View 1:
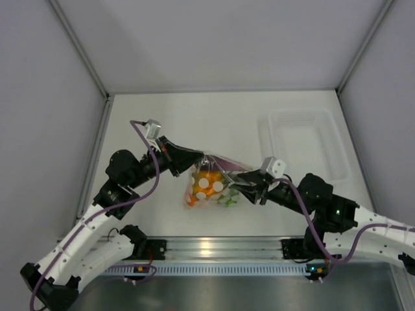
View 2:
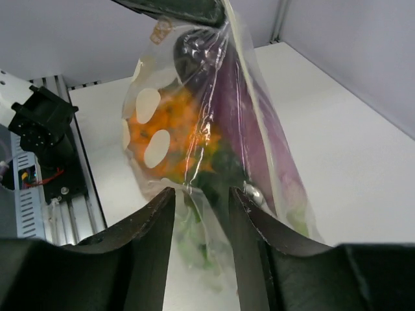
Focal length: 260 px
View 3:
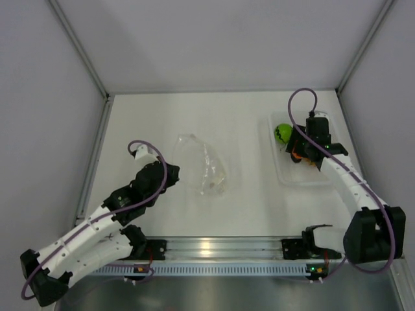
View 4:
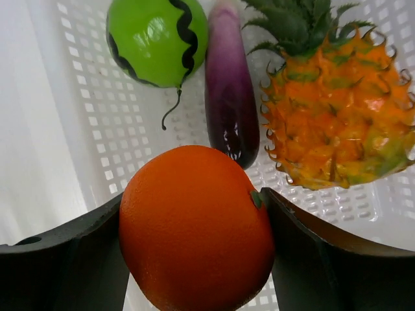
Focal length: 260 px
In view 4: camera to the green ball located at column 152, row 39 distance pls 0.182 m
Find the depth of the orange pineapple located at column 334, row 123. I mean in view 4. 0.152 m
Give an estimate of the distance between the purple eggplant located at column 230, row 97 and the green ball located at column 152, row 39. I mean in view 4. 0.074 m
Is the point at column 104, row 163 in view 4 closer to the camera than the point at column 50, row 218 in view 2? Yes
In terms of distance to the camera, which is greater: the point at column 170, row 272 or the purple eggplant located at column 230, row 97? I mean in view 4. The purple eggplant located at column 230, row 97
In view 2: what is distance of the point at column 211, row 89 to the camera 0.176 m
